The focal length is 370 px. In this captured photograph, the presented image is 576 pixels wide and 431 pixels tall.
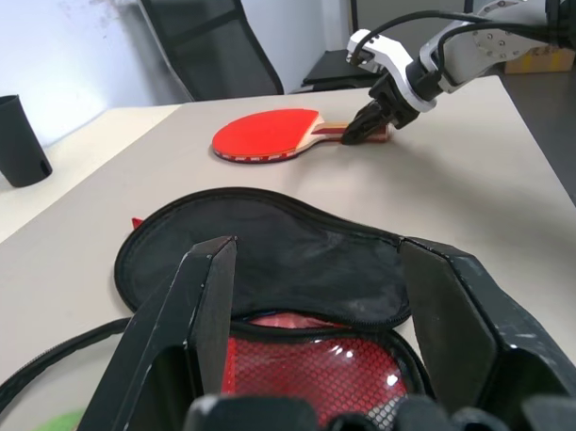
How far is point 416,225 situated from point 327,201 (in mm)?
95

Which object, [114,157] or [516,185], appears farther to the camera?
[114,157]

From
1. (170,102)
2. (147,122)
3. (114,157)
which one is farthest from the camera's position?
(170,102)

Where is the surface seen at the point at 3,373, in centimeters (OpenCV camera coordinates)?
(-20.4, 11.3, 26.2)

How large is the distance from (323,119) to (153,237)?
33.4cm

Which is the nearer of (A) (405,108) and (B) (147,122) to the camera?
(A) (405,108)

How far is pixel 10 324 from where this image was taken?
30.4 cm

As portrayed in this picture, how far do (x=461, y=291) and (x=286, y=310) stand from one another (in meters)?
0.19

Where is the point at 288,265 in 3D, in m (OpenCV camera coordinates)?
(0.000, 0.041, 0.299)

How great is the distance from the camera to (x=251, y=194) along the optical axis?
1.261 feet

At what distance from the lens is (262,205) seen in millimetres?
373

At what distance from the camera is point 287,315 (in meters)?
0.25

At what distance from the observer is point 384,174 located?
412 millimetres

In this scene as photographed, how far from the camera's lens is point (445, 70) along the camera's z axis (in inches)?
14.40

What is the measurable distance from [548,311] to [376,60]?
29.1 centimetres

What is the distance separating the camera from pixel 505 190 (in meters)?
0.35

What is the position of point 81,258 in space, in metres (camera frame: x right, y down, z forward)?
(-0.207, 0.043, 0.369)

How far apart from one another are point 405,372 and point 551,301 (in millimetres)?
117

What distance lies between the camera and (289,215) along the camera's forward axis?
35.5 centimetres

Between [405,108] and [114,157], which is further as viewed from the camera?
[114,157]

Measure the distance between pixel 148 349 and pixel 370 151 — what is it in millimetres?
430

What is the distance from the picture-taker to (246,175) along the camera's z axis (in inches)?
18.37

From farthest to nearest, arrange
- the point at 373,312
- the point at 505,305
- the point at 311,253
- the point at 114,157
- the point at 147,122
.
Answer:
the point at 147,122 > the point at 114,157 > the point at 311,253 > the point at 373,312 > the point at 505,305
